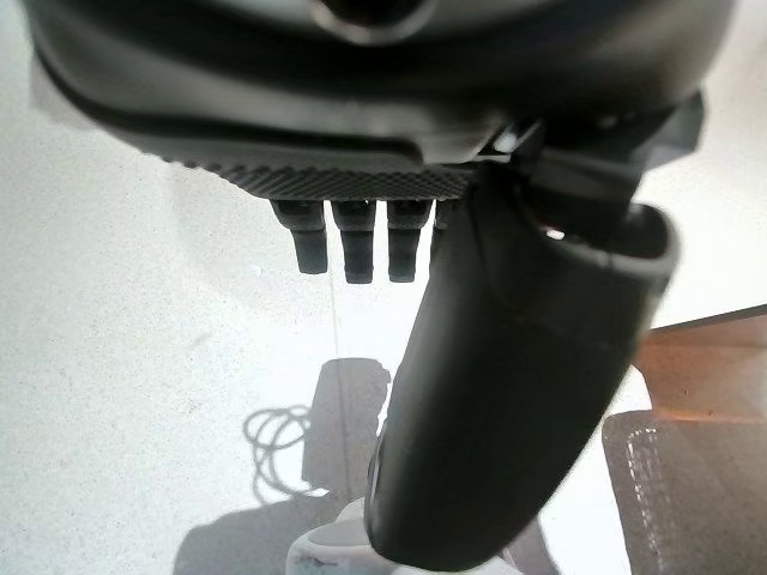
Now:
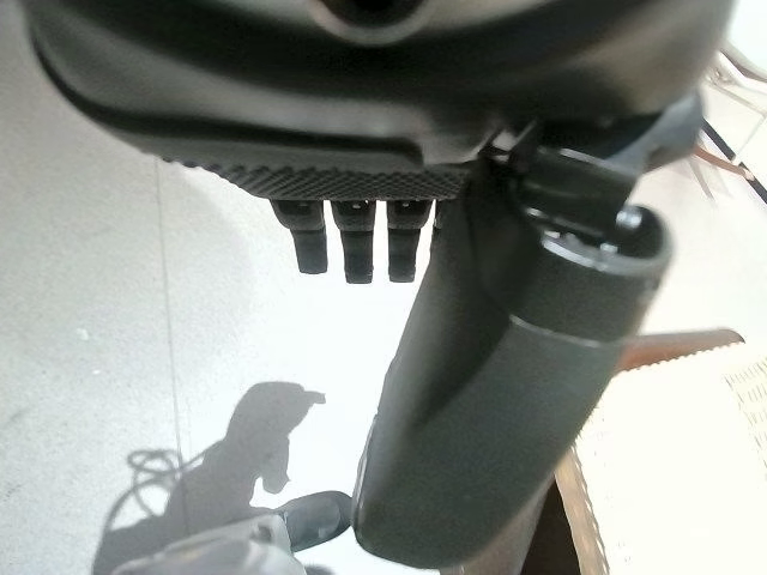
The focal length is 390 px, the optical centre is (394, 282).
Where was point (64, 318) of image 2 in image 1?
[241, 254]
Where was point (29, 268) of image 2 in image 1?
[214, 209]
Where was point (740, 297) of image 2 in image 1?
out of view
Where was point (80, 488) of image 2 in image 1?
[252, 414]
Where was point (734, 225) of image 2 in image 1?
out of view
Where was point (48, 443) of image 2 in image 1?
[226, 368]
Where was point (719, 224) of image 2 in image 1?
out of view
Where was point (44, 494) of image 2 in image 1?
[222, 414]
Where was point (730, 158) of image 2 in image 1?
out of view
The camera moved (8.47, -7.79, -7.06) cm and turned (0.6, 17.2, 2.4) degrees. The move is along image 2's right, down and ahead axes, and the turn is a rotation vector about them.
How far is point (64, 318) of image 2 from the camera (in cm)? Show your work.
Match in image 1: (241, 254)
Lens distortion: small
With the camera's turn undone = (241, 254) rotated by (-0.6, -17.2, -2.4) degrees = (81, 264)
Shift in y = 264 - 318 = -54 px
Pixels from centre = 264 - 282 = -18 px
Depth = (focal length * move down - pixels from centre * move ahead) / shift = (390 * (-7.79) - (-18) * (-7.06)) / (-54) = (-3038.1 - 127.08) / (-54) = -3165.18 / (-54) = 58.6 cm
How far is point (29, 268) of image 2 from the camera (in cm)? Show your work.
Match in image 1: (214, 209)
Lens distortion: small
With the camera's turn undone = (214, 209) rotated by (-0.6, -17.2, -2.4) degrees = (40, 210)
Shift in y = 210 - 268 = -58 px
Pixels from centre = 210 - 282 = -72 px
Depth = (focal length * move down - pixels from centre * move ahead) / shift = (390 * (-7.79) - (-72) * (-7.06)) / (-58) = (-3038.1 - 508.32) / (-58) = -3546.42 / (-58) = 61.1 cm
